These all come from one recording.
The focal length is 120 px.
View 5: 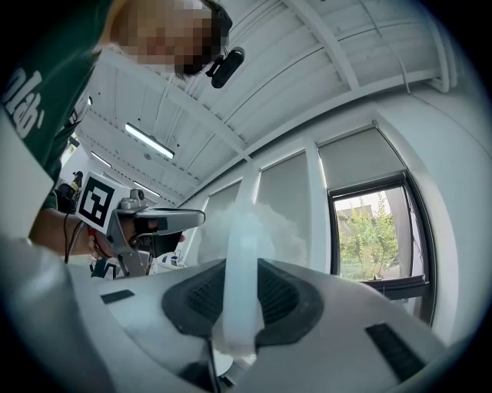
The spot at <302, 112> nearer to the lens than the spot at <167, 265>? Yes.
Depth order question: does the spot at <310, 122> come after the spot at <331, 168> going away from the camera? Yes.
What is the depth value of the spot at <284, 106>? About 1.17 metres.
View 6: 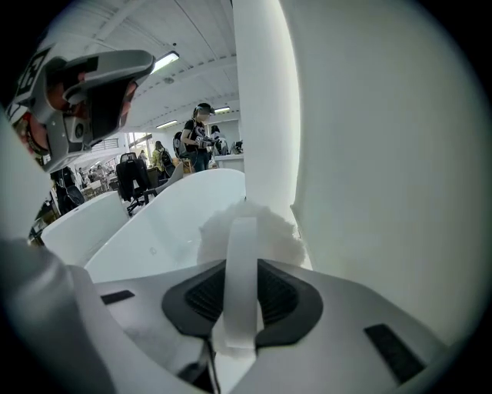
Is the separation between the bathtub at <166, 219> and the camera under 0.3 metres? No.
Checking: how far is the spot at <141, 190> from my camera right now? About 1.94 metres.
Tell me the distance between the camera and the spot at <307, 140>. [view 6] About 0.25 metres.
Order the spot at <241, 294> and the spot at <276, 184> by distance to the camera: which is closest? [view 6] The spot at <241, 294>.
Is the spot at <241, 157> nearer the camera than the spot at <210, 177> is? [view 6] No.
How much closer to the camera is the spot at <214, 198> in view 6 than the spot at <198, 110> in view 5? 0.37 metres.
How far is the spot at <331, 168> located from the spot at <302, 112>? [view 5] About 0.75 metres.
